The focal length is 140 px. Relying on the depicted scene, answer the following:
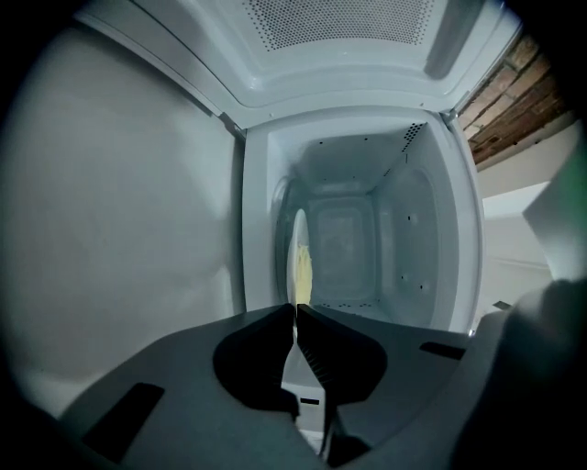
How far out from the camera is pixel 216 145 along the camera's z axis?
0.112 meters

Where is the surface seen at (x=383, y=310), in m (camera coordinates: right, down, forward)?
(0.203, 0.170, 0.262)

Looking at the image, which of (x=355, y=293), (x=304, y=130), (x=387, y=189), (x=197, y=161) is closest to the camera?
(x=197, y=161)

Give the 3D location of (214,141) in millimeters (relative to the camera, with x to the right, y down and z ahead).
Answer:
(-78, -92, 108)

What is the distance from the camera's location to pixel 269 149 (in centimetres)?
13.7

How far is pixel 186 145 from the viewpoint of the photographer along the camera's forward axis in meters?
0.081

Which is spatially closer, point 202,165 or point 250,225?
point 202,165

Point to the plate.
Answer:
(298, 240)

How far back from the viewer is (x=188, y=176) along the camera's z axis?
3.37 inches

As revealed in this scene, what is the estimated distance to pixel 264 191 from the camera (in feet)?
0.438

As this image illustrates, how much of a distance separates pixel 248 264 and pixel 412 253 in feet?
0.804

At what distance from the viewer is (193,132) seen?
8.5 centimetres

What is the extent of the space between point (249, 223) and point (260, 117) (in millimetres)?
113

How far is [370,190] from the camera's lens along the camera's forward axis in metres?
0.321

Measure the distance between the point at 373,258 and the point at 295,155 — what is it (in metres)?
0.306

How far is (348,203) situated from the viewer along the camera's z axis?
35.5cm

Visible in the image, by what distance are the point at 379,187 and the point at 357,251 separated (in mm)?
169

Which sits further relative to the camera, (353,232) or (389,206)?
(353,232)
